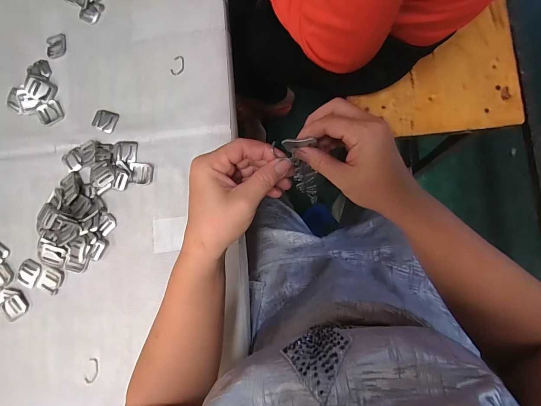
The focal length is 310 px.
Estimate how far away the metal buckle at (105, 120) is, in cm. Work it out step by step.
Endpoints: (94, 115), (116, 125)
Physical size ≈ 3.5 cm
Apparent size = sqrt((116 - 94)^2 + (125 - 115)^2) = 24 px
Distance from the camera = focal length * physical size / apparent size = 310 * 3.5 / 24 = 45.2 cm
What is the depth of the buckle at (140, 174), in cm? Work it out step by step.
Endpoints: (131, 173), (153, 173)
Physical size ≈ 3.1 cm
Apparent size = 153 - 131 = 22 px
Distance from the camera = focal length * physical size / apparent size = 310 * 3.1 / 22 = 43.7 cm
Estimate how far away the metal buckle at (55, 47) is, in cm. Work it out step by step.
Endpoints: (56, 34), (56, 58)
Physical size ≈ 3.6 cm
Apparent size = 58 - 34 = 24 px
Distance from the camera = focal length * physical size / apparent size = 310 * 3.6 / 24 = 46.5 cm
